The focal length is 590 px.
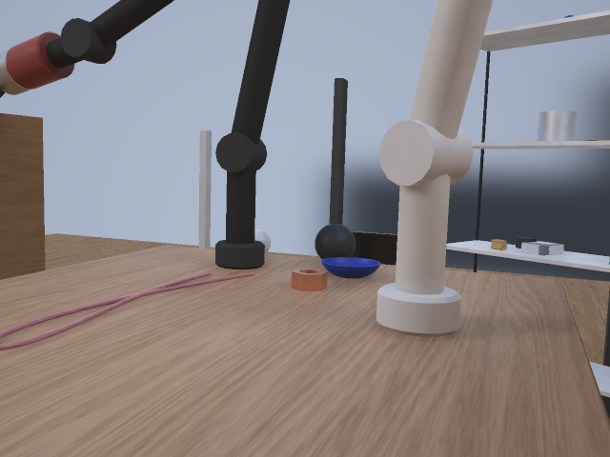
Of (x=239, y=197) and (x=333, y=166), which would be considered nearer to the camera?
(x=239, y=197)

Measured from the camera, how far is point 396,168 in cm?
52.9

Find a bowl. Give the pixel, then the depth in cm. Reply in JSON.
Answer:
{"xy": [350, 270], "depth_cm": 76.7}

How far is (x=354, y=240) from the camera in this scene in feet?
2.90

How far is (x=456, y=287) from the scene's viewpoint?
0.76 meters

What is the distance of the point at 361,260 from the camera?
835 millimetres

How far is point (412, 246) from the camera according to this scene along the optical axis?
1.750 ft

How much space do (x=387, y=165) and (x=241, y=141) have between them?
319 millimetres

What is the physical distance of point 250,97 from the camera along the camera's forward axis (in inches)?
31.67

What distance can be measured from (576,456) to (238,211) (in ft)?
1.90

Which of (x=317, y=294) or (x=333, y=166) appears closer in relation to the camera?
(x=317, y=294)

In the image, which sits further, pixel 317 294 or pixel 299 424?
pixel 317 294

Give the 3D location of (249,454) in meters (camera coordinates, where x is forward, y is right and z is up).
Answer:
(0.299, -0.029, -0.116)

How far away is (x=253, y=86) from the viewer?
2.631 feet

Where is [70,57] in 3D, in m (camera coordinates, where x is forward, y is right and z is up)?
(0.852, -0.349, 0.254)

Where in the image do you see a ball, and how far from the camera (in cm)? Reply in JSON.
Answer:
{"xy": [335, 242], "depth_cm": 86.6}

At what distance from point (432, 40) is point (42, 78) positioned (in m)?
0.64

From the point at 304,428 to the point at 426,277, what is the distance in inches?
9.43

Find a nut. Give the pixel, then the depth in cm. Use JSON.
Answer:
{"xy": [309, 279], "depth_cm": 69.5}

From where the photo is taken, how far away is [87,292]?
645mm
